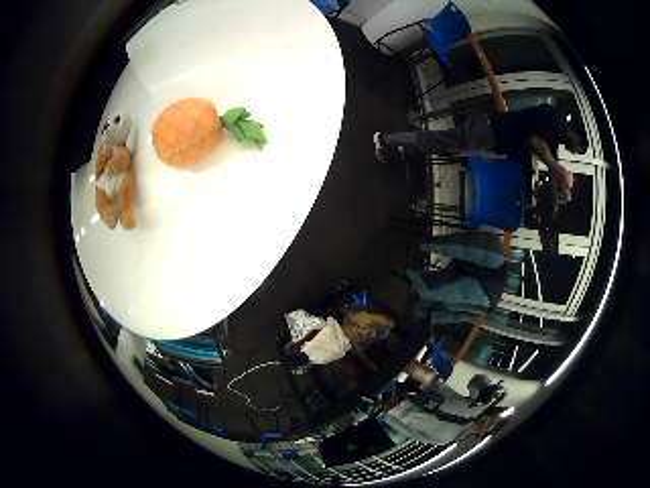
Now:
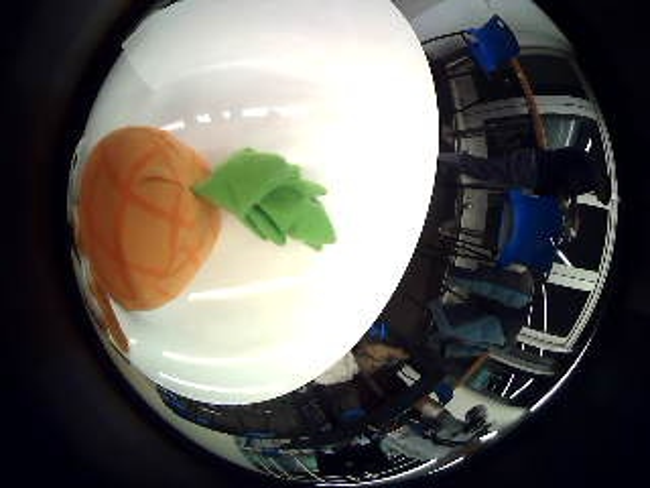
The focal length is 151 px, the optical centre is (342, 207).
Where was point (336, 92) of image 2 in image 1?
[271, 88]
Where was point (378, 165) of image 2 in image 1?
[294, 119]
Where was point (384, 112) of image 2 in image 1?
[298, 93]
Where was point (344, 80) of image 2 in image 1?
[275, 81]
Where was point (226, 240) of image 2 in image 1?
[220, 152]
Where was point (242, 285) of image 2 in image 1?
[224, 174]
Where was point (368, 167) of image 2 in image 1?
[287, 120]
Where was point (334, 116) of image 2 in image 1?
[269, 99]
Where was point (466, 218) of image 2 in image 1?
[439, 195]
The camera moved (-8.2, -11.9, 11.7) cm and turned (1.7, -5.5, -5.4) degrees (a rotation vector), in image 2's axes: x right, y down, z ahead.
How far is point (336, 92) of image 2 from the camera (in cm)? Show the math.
In image 1: (271, 88)
Lens distortion: too large to triangulate
Depth by eye: about 11.0 cm
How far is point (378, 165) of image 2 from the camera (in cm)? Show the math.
In image 1: (294, 119)
Lens distortion: too large to triangulate
Depth by eye: about 13.5 cm
